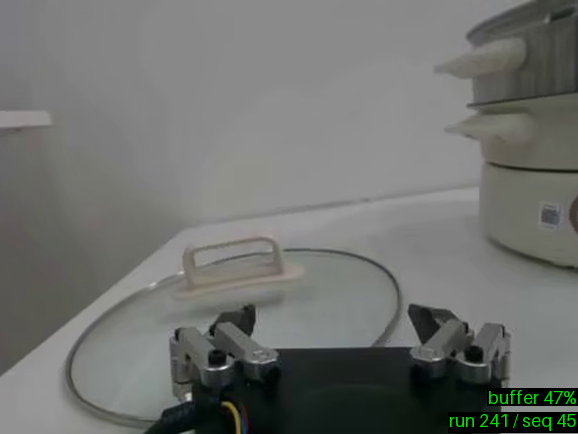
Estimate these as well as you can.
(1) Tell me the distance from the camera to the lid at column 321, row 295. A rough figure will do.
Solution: 36 cm
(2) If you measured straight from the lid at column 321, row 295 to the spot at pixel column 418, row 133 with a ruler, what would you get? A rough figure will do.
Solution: 42 cm
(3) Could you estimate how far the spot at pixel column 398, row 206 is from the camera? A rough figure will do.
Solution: 62 cm
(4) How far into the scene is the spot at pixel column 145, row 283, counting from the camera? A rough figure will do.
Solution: 47 cm
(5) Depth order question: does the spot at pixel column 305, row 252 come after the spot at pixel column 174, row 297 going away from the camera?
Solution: Yes
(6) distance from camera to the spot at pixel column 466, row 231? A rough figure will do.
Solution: 46 cm
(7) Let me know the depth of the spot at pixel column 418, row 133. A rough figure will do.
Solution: 66 cm
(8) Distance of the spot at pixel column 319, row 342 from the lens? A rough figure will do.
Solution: 29 cm
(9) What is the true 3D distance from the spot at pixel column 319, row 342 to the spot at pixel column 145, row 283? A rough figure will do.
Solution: 27 cm
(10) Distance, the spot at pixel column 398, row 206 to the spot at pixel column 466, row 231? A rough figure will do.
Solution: 18 cm
